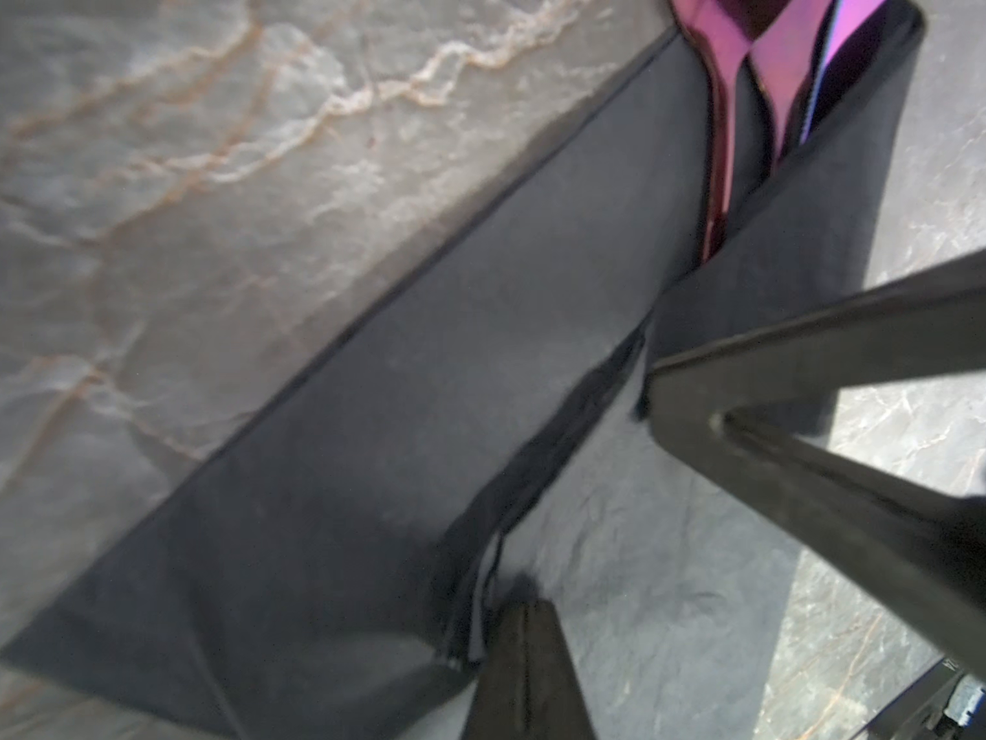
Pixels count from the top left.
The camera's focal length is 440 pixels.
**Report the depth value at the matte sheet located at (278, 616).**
7.2cm

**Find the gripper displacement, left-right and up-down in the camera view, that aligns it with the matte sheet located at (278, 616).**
left by 3.9cm / up by 2.3cm

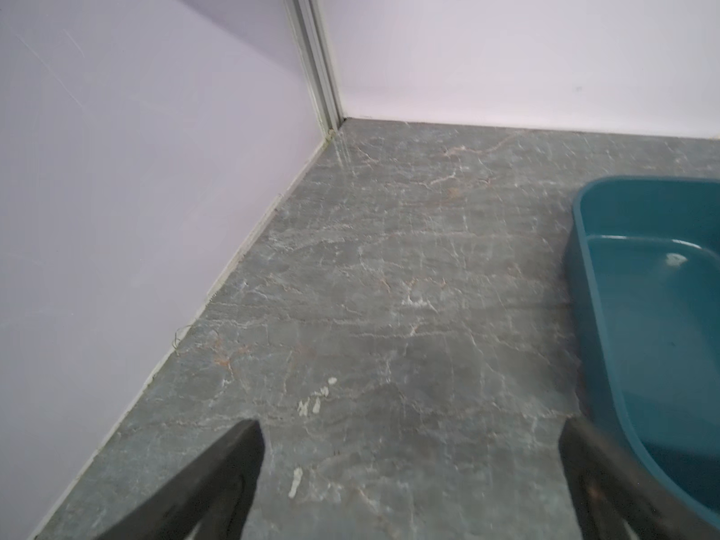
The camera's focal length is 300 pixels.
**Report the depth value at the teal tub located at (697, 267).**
28.1cm

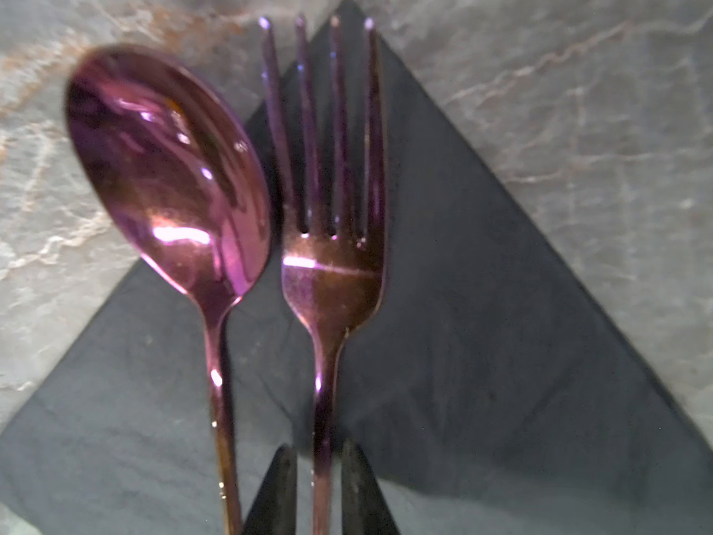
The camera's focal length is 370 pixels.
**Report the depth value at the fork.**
7.9cm

